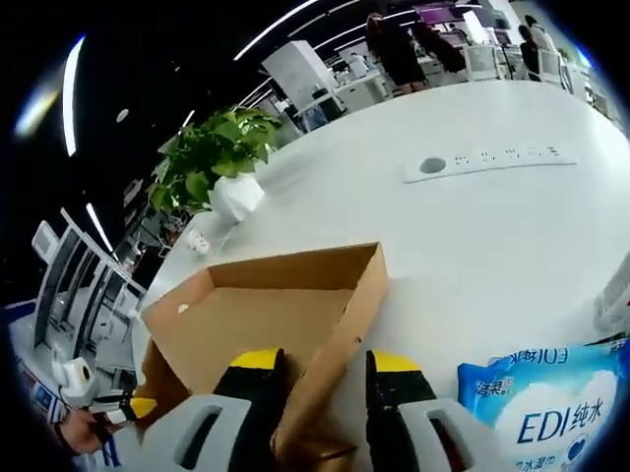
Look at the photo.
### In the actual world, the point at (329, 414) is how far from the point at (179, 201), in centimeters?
Roughly 53.0 centimetres.

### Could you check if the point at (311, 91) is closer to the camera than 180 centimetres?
No.

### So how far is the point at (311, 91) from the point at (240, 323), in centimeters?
Roughly 536.1 centimetres.

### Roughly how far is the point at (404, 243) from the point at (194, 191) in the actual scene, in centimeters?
Roughly 38.2 centimetres.

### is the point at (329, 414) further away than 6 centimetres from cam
Yes.

